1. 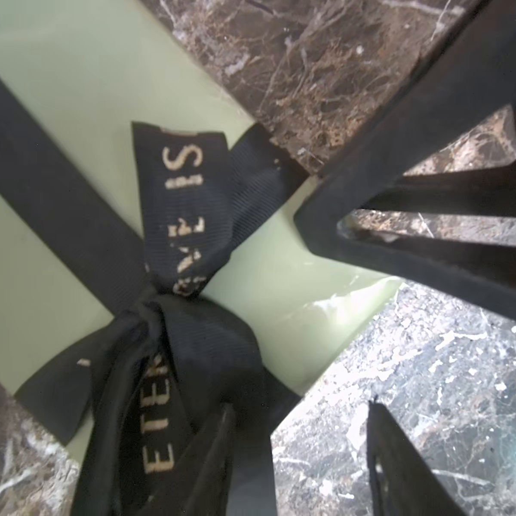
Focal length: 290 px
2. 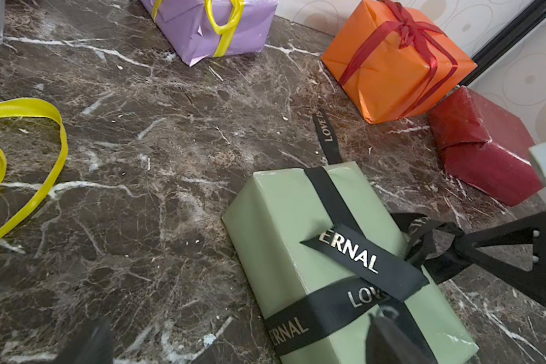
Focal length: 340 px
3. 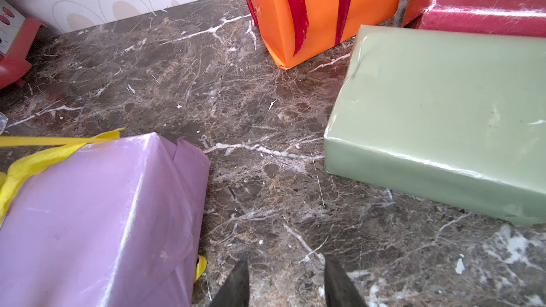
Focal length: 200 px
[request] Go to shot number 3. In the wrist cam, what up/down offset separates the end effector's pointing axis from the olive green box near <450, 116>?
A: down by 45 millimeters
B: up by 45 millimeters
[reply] B: up by 45 millimeters
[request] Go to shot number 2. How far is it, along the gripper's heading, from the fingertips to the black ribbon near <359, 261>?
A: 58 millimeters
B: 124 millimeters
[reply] B: 124 millimeters
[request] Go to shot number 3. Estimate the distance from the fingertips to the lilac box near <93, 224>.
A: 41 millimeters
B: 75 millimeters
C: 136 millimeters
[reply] C: 136 millimeters
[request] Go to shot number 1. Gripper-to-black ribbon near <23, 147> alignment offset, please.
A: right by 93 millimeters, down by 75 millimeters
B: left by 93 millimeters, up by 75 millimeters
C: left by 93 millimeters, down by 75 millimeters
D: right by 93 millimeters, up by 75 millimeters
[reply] B: left by 93 millimeters, up by 75 millimeters
